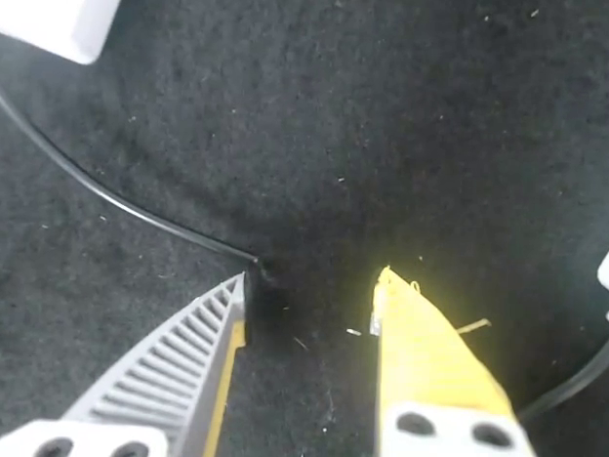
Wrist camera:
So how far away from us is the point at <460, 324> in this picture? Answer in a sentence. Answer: The point at <460, 324> appears at a camera distance of 13.1 centimetres.
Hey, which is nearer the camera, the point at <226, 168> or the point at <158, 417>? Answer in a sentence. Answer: Between the point at <158, 417> and the point at <226, 168>, the nearer to the camera turns out to be the point at <158, 417>.
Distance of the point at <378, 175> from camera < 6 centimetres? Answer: No
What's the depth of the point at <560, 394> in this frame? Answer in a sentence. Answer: From where the picture was taken, the point at <560, 394> is about 13.2 centimetres away.
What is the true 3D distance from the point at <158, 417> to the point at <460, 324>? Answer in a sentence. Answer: The direct distance between the point at <158, 417> and the point at <460, 324> works out to 8.9 centimetres.
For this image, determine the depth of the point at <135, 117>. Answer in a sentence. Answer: From the look of it, the point at <135, 117> is 12.1 centimetres from the camera.
